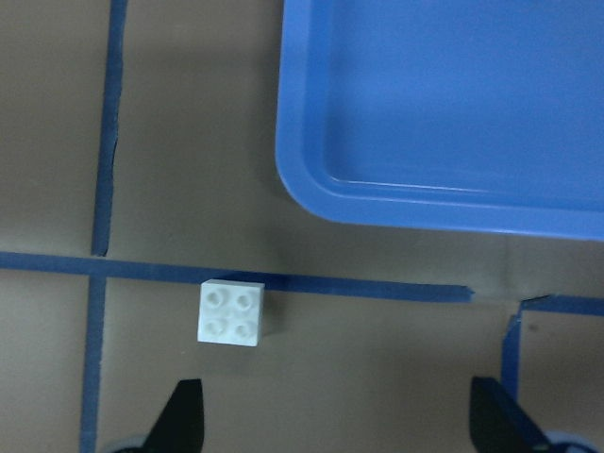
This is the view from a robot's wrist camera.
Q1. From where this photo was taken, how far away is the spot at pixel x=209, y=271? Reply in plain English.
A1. The spot at pixel x=209, y=271 lies at roughly 24.6cm from the camera.

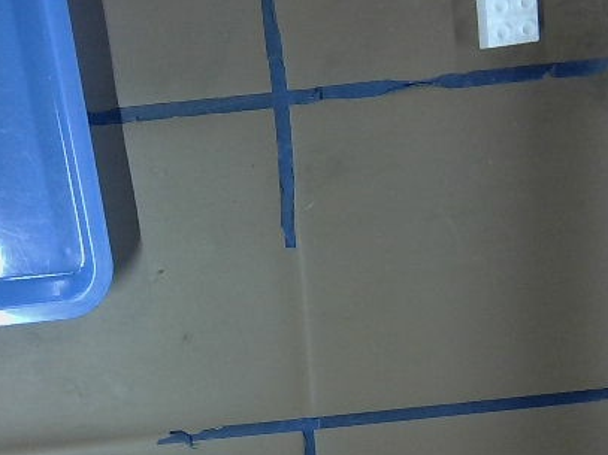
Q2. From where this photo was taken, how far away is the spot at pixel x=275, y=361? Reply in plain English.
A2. The spot at pixel x=275, y=361 lies at roughly 50.2cm from the camera.

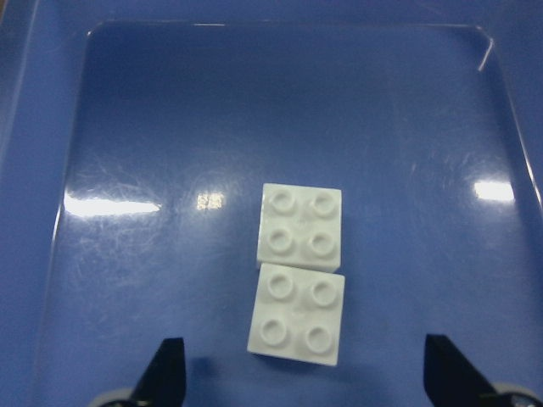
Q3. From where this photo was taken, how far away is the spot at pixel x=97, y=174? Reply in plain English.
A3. The spot at pixel x=97, y=174 lies at roughly 17.9cm from the camera.

